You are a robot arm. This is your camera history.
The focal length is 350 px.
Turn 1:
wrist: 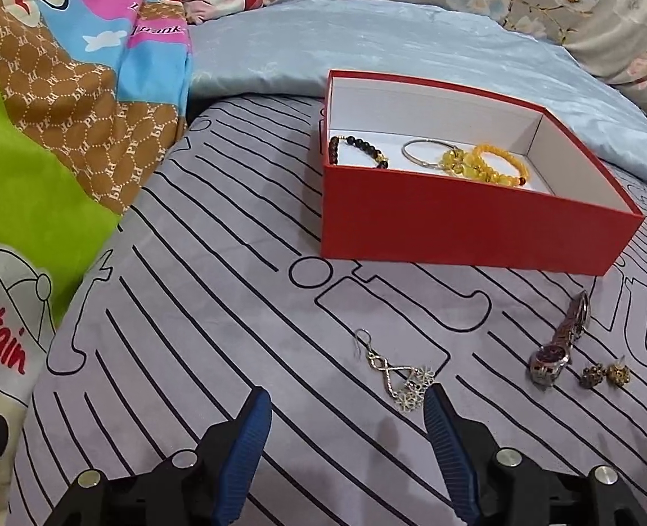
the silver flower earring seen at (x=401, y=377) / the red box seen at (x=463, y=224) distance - 92 mm
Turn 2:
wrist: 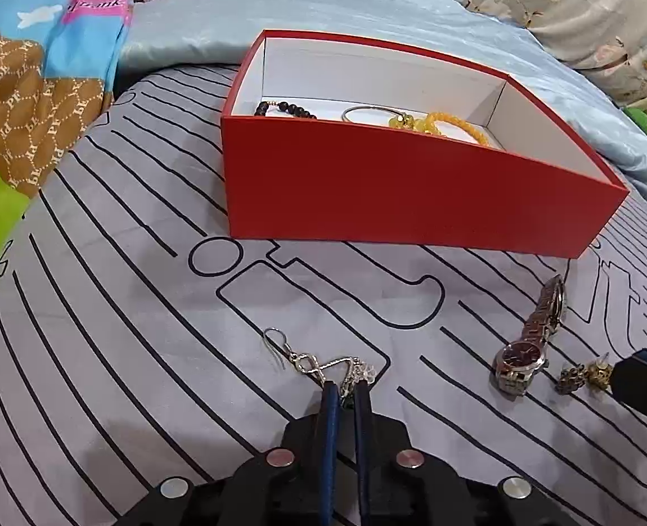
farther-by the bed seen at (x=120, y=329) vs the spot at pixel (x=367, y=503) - 65 mm
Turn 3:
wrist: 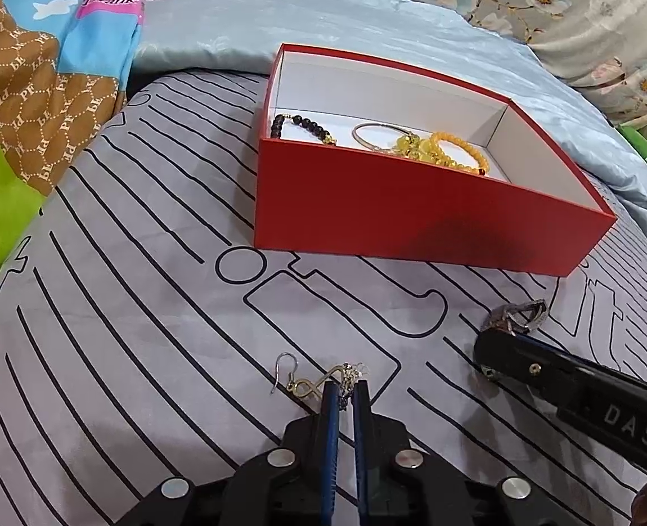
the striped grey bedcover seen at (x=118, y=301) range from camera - 143 mm
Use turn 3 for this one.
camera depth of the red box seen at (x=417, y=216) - 167 mm
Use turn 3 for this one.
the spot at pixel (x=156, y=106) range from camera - 270 mm
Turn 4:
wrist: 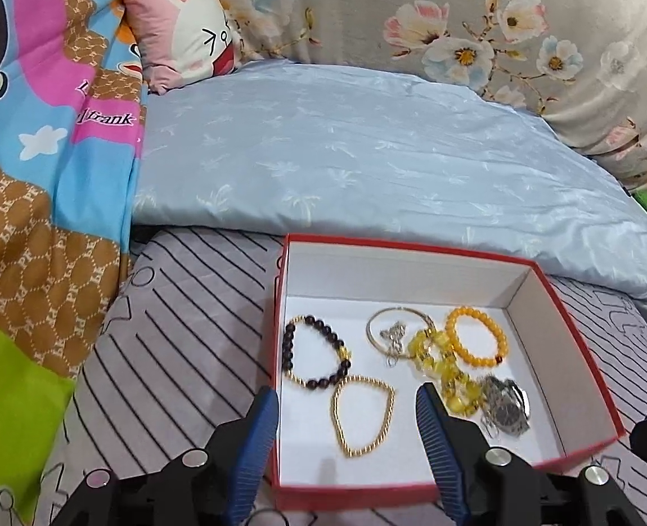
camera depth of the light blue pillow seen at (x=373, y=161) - 455 mm
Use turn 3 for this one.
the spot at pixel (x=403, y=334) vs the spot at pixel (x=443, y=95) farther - the spot at pixel (x=443, y=95)
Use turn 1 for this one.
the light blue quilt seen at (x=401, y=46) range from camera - 489 mm
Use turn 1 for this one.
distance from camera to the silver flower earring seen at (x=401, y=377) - 161 mm
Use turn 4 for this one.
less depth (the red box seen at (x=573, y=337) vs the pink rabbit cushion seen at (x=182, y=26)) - the red box
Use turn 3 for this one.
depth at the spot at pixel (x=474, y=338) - 169 mm
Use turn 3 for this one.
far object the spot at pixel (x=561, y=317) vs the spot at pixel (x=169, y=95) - the spot at pixel (x=169, y=95)
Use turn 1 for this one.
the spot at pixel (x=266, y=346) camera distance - 169 mm
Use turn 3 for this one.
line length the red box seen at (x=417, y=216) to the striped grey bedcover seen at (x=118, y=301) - 151 mm
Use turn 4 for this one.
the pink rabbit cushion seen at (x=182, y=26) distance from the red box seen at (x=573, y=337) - 883 mm
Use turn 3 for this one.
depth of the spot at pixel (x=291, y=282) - 171 mm
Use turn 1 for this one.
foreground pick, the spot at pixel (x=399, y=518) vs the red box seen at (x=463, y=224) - the spot at pixel (x=399, y=518)
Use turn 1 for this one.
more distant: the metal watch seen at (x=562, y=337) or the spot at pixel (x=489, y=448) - the metal watch seen at (x=562, y=337)
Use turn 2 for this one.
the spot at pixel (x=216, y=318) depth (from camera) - 138 mm
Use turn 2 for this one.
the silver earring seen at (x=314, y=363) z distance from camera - 131 mm
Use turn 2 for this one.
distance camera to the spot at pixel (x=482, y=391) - 131 mm
